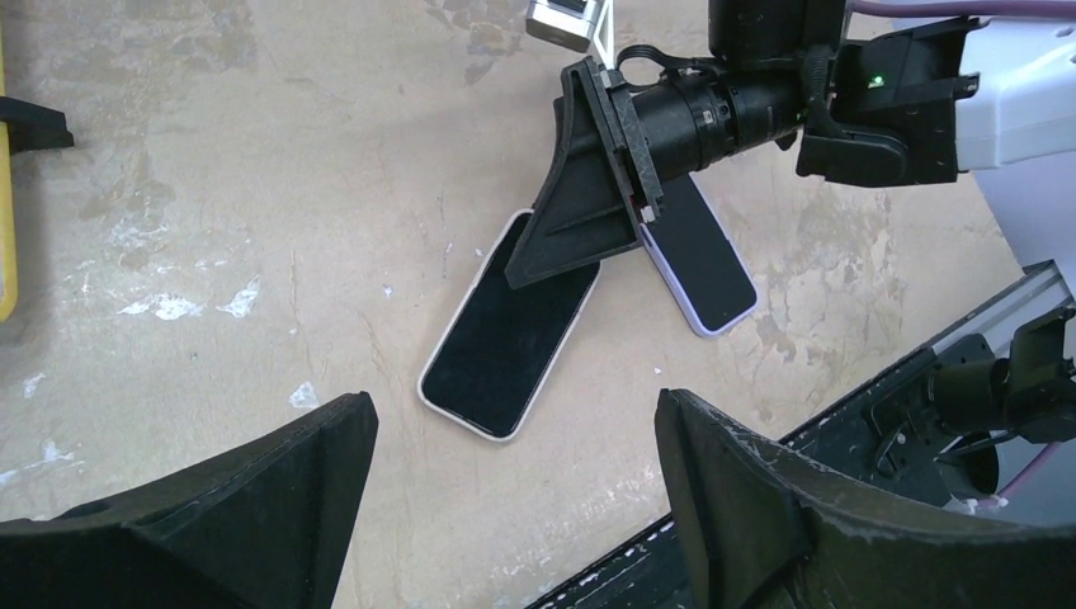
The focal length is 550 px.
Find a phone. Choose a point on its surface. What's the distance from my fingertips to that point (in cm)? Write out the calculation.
Where the fingertips would meet: at (517, 402), depth ≈ 14.8 cm
Phone: at (509, 329), depth ≈ 37.8 cm
Forward = object depth - fingertip depth = 37.8 - 14.8 = 23.0 cm
Right of the fingertips ≈ -1.8 cm
Down from the fingertips ≈ -1.2 cm
Total distance = sqrt(forward^2 + right^2 + down^2) = sqrt(23.0^2 + (-1.8)^2 + (-1.2)^2) = 23.1 cm
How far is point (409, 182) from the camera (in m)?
0.388
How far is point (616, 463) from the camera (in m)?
0.394
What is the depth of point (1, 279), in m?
0.270
